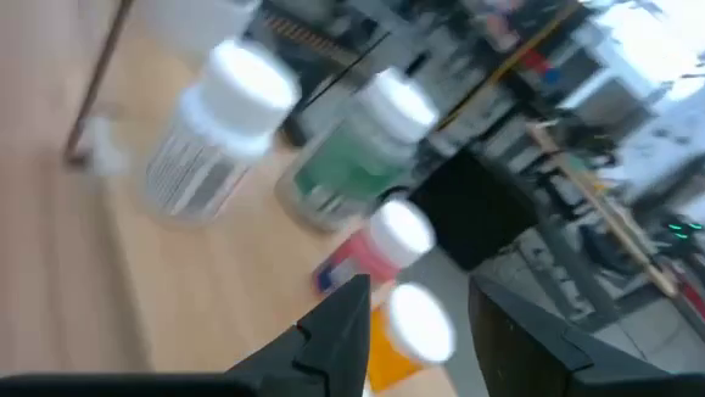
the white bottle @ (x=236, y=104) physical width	45 mm.
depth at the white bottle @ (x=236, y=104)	177 mm.
